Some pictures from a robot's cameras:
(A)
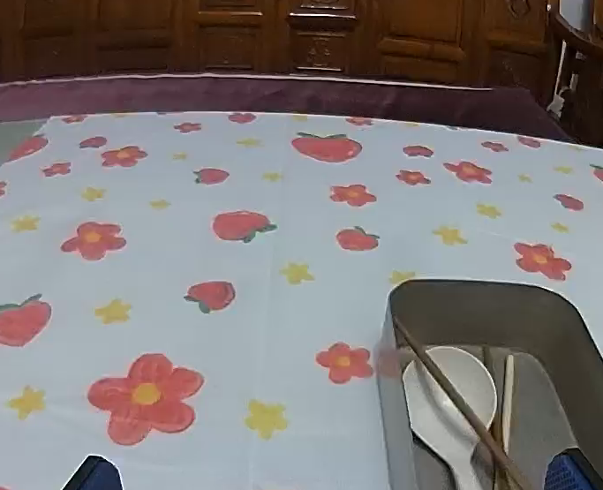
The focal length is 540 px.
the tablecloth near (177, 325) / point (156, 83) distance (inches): 37.4
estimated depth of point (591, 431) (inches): 10.4
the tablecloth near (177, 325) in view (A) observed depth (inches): 14.1
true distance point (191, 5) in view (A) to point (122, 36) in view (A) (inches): 7.5
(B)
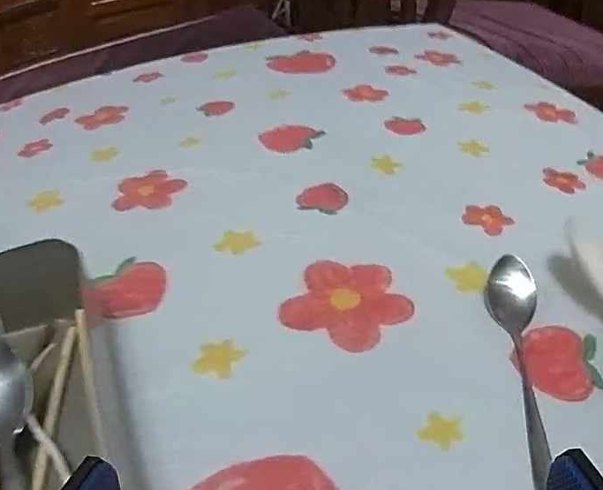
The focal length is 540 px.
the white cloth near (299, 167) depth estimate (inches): 16.0
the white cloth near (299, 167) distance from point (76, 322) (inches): 8.0
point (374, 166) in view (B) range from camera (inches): 15.9
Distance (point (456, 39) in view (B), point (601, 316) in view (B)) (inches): 20.2
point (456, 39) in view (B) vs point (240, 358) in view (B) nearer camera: point (240, 358) in view (B)
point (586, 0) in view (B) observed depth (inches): 48.0
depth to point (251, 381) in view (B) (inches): 9.9
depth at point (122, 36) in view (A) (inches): 49.5
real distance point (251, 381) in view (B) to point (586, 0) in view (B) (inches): 57.1
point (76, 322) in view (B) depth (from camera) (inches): 11.1
